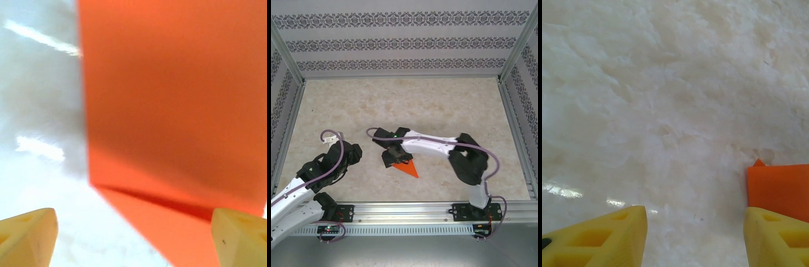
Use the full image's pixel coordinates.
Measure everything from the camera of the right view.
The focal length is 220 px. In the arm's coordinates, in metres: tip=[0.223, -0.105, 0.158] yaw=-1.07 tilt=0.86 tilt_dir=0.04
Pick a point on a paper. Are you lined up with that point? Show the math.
Paper: pixel (781, 190)
Where the gripper would land if lowered vertically: (628, 207)
Error right in the picture ~ 0.153 m
Error up in the picture ~ 0.020 m
Picture right, in the arm's axes = (cos(yaw), sin(yaw)) = (cos(-1.07), sin(-1.07)) = (0.480, -0.877)
Picture up, in the arm's axes = (-sin(yaw), cos(yaw)) = (0.877, 0.480)
Move = error right * picture right + error up * picture up = 0.153 * (0.480, -0.877) + 0.020 * (0.877, 0.480) = (0.091, -0.125) m
New position = tip + move = (0.223, -0.105) + (0.091, -0.125) = (0.314, -0.230) m
Length of the move = sqrt(0.091**2 + (-0.125)**2) = 0.155 m
Lined up (within 0.02 m)? 0.155 >= 0.02, so no
